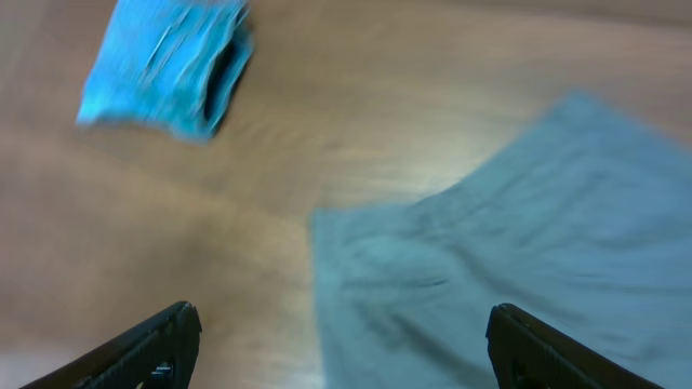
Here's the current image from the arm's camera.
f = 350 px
1. Please find the distance between the grey cloth at pixel column 556, row 236 and the gripper's fingertips. Reply in plain English.
Straight-line range from the fingertips to the grey cloth at pixel column 556, row 236: 15.7 in.
